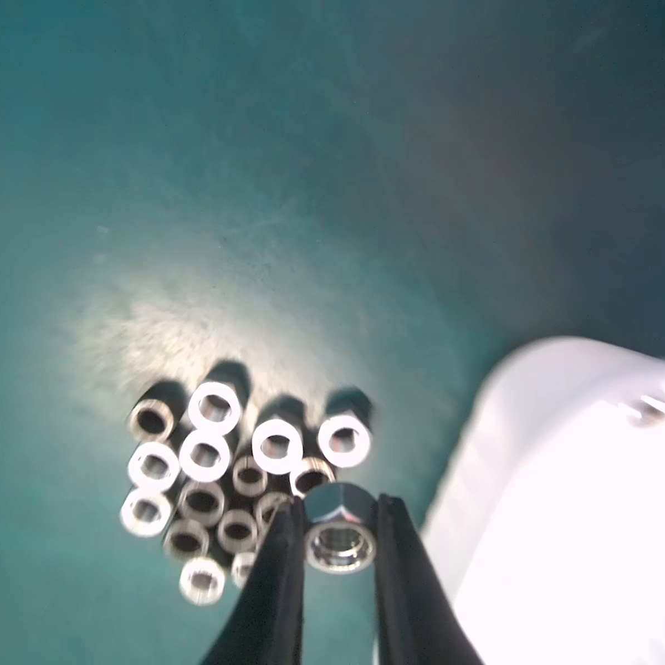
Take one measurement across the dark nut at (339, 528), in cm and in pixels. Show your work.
True size ≈ 1.5 cm
Edges: (309, 528), (374, 528)
Size in pixels = 374 − 309 = 65 px
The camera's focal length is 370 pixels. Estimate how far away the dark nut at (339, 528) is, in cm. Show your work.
Distance = focal length × true size / size in pixels = 370 × 1.5 / 65 = 8.5 cm
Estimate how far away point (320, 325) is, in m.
0.178
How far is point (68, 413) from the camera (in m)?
0.187
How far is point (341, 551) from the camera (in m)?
0.085
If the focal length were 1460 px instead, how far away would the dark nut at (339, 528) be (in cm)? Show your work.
Distance = focal length × true size / size in pixels = 1460 × 1.5 / 65 = 33.7 cm
